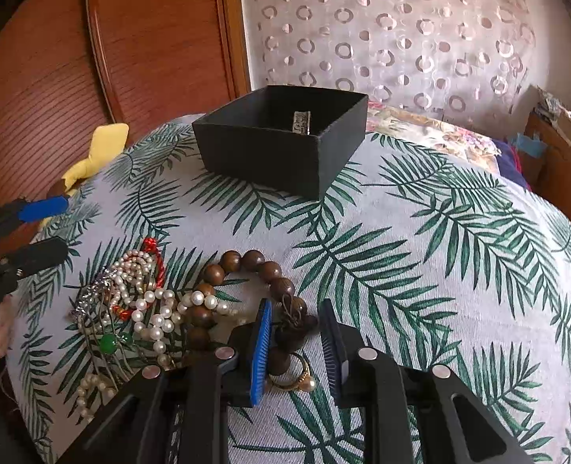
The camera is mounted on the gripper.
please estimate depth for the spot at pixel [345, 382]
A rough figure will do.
about 7 cm
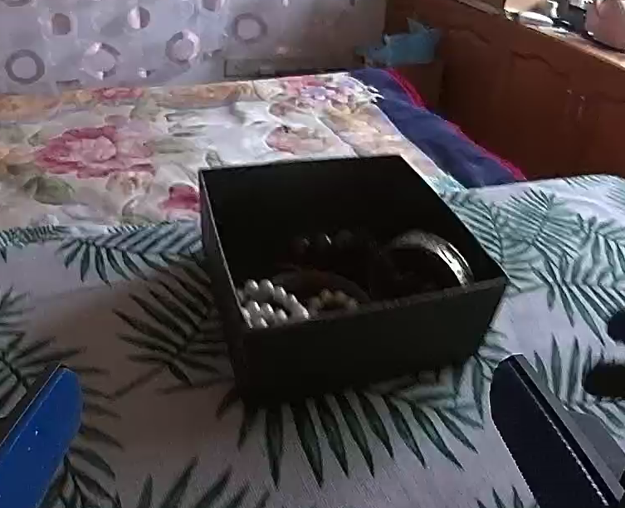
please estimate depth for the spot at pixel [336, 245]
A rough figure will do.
about 30 cm
